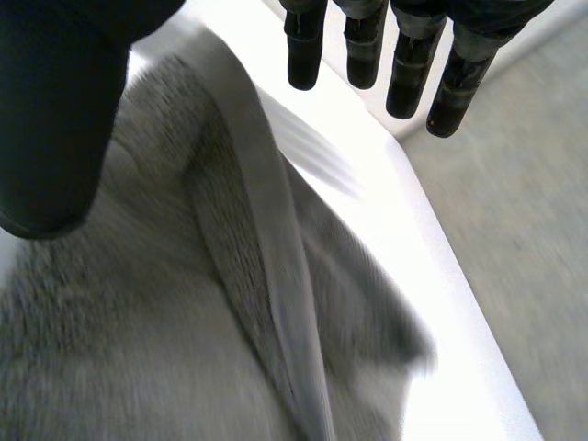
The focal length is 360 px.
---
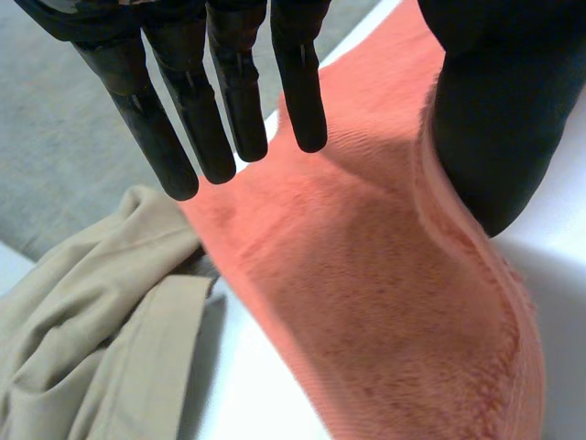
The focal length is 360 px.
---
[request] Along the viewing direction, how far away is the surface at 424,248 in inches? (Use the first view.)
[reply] Approx. 21.3 inches.
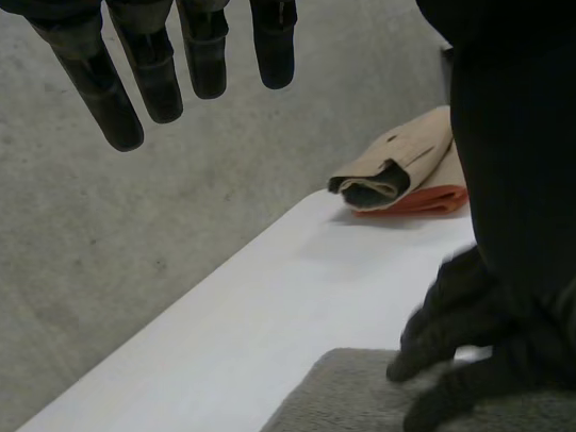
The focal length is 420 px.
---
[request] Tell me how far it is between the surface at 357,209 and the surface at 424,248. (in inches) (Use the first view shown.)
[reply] Approx. 7.4 inches.
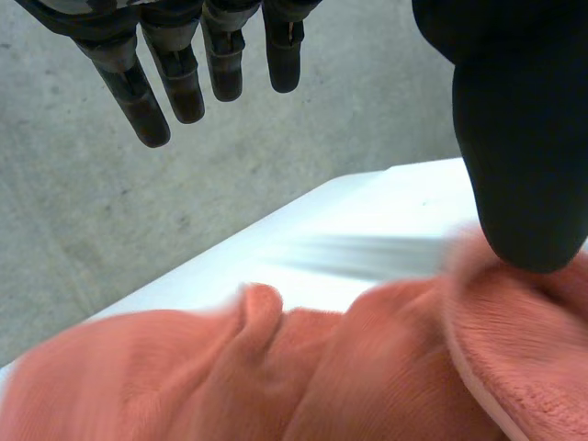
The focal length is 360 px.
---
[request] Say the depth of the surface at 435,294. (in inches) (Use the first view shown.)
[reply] Approx. 18.1 inches.
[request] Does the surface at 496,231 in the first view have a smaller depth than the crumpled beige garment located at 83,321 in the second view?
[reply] No.
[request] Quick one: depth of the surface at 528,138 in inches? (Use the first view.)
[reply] Approx. 26.2 inches.
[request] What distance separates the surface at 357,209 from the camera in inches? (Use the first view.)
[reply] Approx. 16.1 inches.
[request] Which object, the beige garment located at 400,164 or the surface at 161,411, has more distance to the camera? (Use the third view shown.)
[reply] The beige garment located at 400,164.
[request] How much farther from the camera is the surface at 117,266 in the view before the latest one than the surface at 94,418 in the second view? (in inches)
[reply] 19.9 inches.
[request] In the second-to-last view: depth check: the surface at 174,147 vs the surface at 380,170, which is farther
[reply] The surface at 174,147.
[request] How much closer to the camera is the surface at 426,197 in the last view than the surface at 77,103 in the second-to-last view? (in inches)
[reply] 3.8 inches.
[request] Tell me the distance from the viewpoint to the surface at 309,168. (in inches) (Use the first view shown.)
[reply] Approx. 14.5 inches.
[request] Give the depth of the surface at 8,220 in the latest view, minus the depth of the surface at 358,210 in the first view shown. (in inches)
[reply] 4.7 inches.
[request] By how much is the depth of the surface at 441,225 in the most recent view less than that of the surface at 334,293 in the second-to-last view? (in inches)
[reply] 3.0 inches.
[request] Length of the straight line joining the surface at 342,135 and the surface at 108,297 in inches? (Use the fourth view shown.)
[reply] Approx. 27.6 inches.
